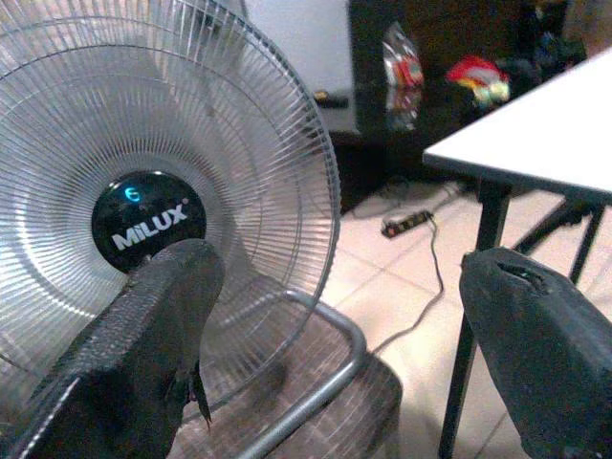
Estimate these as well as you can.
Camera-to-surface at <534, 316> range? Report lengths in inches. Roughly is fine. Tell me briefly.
Roughly 3in.
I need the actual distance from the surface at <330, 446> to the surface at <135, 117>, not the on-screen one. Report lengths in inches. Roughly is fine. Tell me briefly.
About 16in.
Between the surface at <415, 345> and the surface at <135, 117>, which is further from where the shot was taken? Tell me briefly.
The surface at <415, 345> lies farther out.
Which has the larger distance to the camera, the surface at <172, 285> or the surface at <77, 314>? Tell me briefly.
The surface at <77, 314>.
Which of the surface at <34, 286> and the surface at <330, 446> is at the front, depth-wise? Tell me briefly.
The closer one is the surface at <34, 286>.
